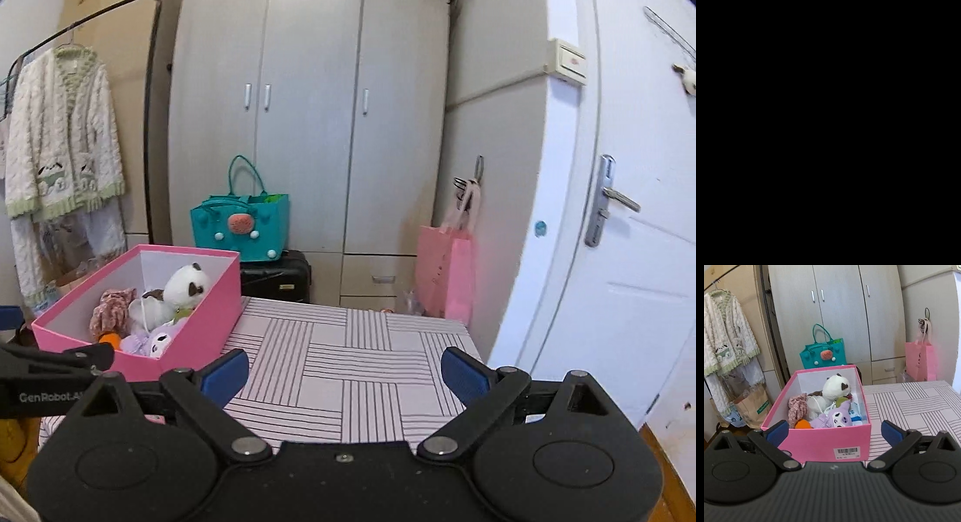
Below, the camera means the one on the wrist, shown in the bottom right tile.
The range from the camera to the striped cloth at (x=921, y=407) is 15.8 inches.
The crumpled pink floral cloth at (x=797, y=408) is at a depth of 13.9 inches.
The depth of the spot at (x=916, y=332) is 37.6 inches.
Out of the open pink box at (x=816, y=441) and the spot at (x=822, y=327), closest to the camera is the open pink box at (x=816, y=441).
Subtracting the depth of the spot at (x=918, y=358) from that of the spot at (x=780, y=334) gives 7.0 inches.
Between the purple plush toy at (x=834, y=418) and the spot at (x=865, y=377), the one lying at greater depth is the spot at (x=865, y=377).
